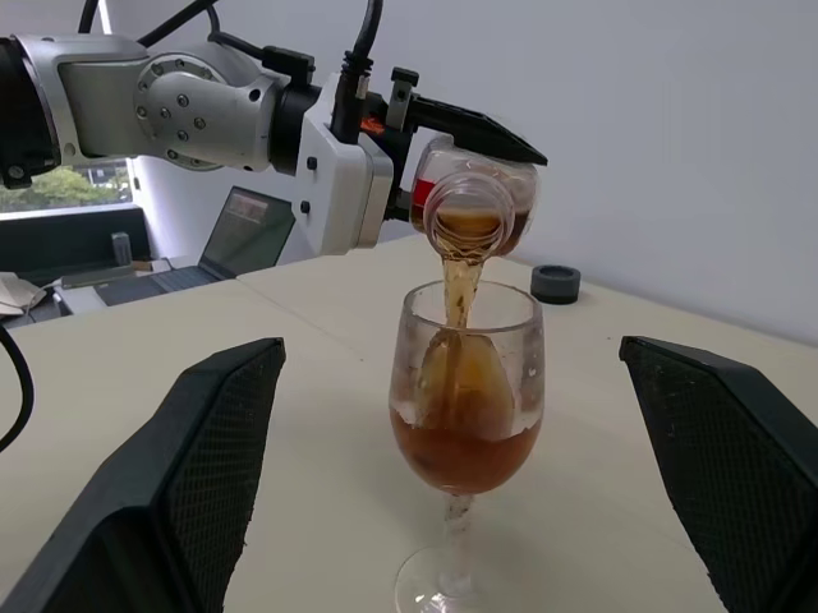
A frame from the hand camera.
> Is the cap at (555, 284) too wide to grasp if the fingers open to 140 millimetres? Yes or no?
No.
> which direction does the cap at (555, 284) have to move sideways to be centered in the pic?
Left.
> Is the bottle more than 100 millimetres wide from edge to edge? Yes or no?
No.
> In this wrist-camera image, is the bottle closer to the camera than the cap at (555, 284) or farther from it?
Closer.
